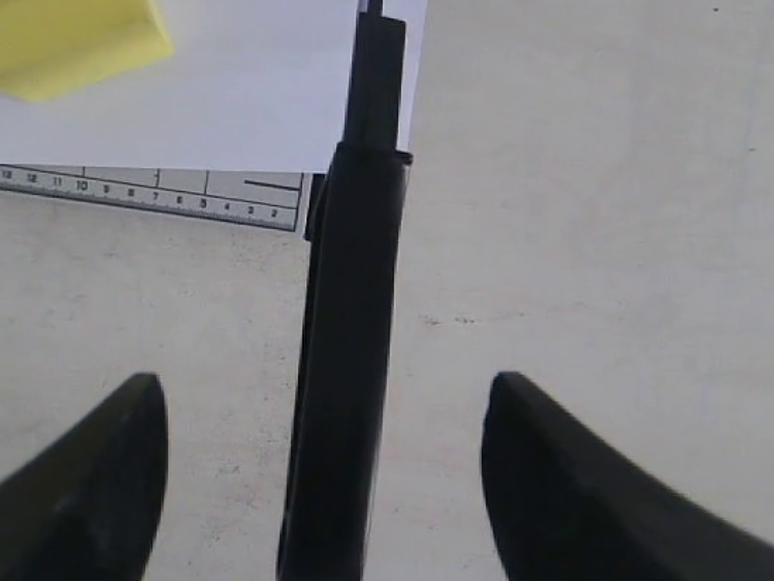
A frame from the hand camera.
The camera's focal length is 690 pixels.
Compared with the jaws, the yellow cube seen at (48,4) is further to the left in the image.
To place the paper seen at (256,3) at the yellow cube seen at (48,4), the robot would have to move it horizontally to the left in the image.
